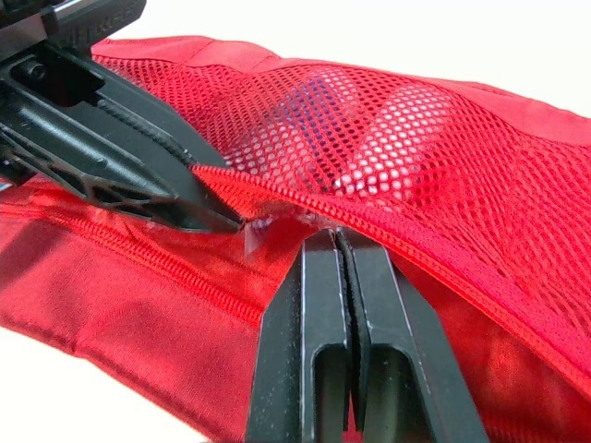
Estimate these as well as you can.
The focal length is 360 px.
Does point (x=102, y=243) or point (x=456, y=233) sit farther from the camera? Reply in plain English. Probably point (x=102, y=243).
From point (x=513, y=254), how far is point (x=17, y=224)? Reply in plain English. About 164 mm apart.
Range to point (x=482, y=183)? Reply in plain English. It's 119 mm away.
